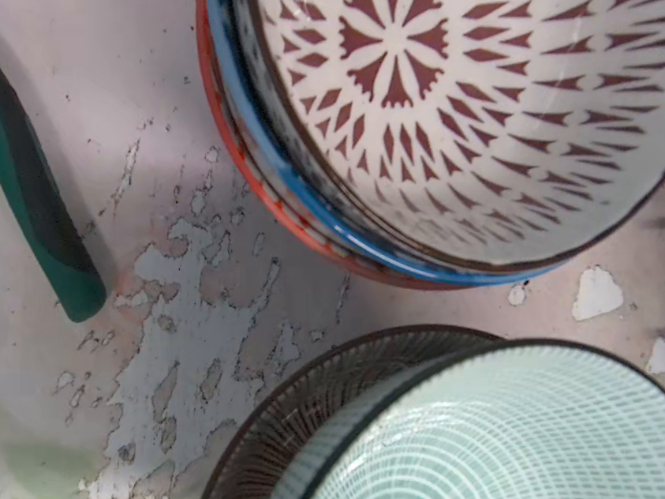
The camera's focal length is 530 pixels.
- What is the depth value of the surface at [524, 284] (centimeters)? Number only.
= 20.8
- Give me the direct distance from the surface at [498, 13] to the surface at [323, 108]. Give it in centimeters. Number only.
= 5.9
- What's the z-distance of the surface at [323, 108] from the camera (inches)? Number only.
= 5.6
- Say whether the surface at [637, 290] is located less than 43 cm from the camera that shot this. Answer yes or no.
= yes
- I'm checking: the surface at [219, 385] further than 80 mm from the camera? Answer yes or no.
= yes
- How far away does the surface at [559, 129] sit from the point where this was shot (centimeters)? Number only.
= 15.5
